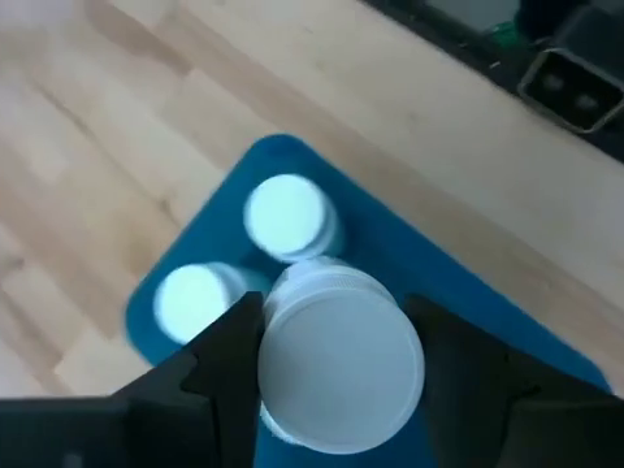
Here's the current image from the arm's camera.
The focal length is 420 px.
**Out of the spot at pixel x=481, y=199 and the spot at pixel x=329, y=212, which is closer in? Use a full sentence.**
The nearer to the camera, of the spot at pixel x=481, y=199 and the spot at pixel x=329, y=212, is the spot at pixel x=329, y=212.

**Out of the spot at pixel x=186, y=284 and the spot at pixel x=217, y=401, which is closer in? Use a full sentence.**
The nearer to the camera, of the spot at pixel x=186, y=284 and the spot at pixel x=217, y=401, is the spot at pixel x=217, y=401.

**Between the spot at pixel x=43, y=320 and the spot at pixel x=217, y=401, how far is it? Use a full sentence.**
Taking depth into account, the spot at pixel x=217, y=401 and the spot at pixel x=43, y=320 are 281 millimeters apart.

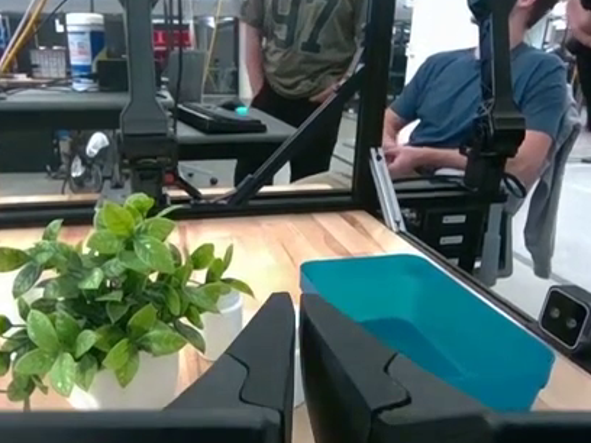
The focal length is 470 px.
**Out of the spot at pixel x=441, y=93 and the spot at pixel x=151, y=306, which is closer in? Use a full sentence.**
The nearer to the camera, of the spot at pixel x=441, y=93 and the spot at pixel x=151, y=306, is the spot at pixel x=151, y=306.

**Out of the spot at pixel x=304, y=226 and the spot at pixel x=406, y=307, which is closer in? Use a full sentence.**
The nearer to the camera, of the spot at pixel x=304, y=226 and the spot at pixel x=406, y=307, is the spot at pixel x=406, y=307.

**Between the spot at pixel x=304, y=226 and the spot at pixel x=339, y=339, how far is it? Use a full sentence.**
Taking depth into account, the spot at pixel x=339, y=339 and the spot at pixel x=304, y=226 are 673 millimeters apart.

